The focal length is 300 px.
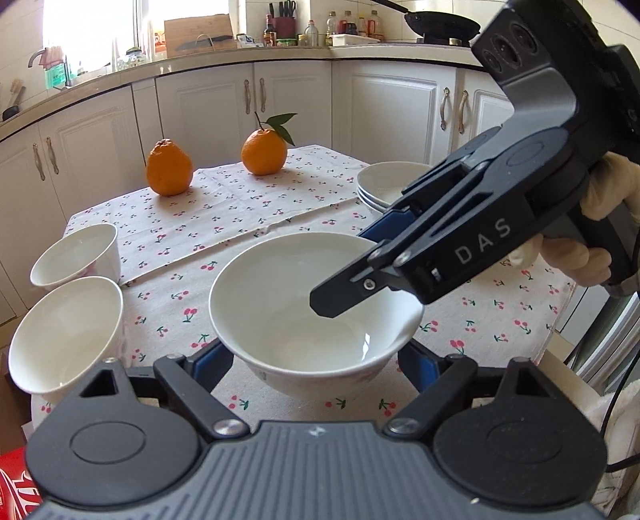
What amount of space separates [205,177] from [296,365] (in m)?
0.45

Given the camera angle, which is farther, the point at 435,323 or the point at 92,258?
the point at 92,258

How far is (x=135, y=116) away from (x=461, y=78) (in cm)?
107.8

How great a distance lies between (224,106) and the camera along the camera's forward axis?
3.198 ft

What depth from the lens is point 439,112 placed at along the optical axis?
0.81 m

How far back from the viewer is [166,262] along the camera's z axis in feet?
0.96

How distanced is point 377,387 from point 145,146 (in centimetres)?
109.1

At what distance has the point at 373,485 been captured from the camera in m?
0.04

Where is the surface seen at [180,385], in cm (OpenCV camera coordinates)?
(-4.0, 3.4, 7.6)

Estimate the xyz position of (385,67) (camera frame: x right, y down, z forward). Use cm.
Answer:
(25.1, -73.8, 89.1)

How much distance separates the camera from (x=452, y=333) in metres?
0.21

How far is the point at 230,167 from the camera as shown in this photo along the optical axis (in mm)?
539

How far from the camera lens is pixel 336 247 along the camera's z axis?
0.19 meters

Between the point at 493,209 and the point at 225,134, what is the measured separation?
1.17 meters

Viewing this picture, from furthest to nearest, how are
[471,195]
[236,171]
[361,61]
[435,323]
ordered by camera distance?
[361,61] → [236,171] → [435,323] → [471,195]

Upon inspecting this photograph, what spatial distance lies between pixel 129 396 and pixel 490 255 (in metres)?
0.12

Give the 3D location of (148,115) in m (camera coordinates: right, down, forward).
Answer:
(-0.592, -0.541, 0.826)

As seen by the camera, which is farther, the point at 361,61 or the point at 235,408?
the point at 361,61

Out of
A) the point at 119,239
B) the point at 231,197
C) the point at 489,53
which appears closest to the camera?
the point at 489,53

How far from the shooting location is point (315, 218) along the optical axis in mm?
365

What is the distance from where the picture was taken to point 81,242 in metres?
0.25

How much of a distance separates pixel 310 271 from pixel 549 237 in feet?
0.47

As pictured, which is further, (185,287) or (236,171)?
(236,171)
